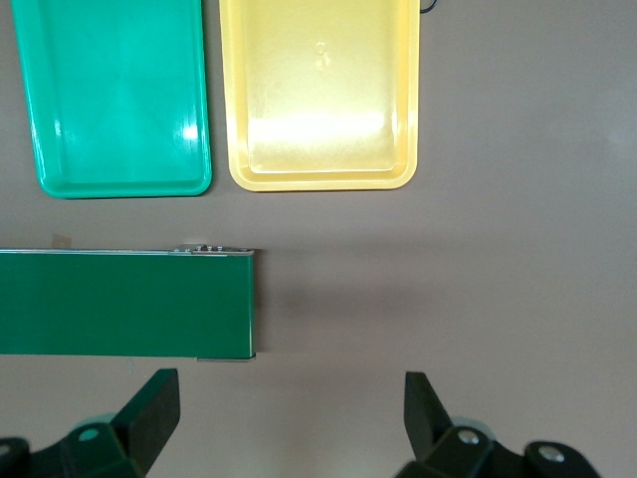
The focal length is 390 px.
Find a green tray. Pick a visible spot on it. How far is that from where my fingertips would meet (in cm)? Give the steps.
Where the fingertips would meet: pixel (295, 380), depth ≈ 16.4 cm
Green tray: pixel (114, 95), depth ≈ 55.2 cm
Ahead = object depth - fingertip depth = 55.2 - 16.4 = 38.8 cm
Right of the fingertips ≈ -28.7 cm
Down from the fingertips ≈ -27.0 cm
Total distance = sqrt(ahead^2 + right^2 + down^2) = sqrt(38.8^2 + (-28.7)^2 + (-27.0)^2) = 55.3 cm
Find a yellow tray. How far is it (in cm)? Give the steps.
Location: (318, 91)
Opposite edges: (225, 96), (418, 96)
Apparent size = 418 - 225 = 193 px
Actual size ≈ 26.5 cm
Depth = focal length * actual size / apparent size = 390 * 26.5 / 193 = 53.5 cm
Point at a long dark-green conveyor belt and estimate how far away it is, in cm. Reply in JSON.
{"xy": [120, 305], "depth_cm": 53.2}
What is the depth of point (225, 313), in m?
0.54
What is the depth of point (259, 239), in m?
0.58
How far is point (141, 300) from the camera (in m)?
0.53
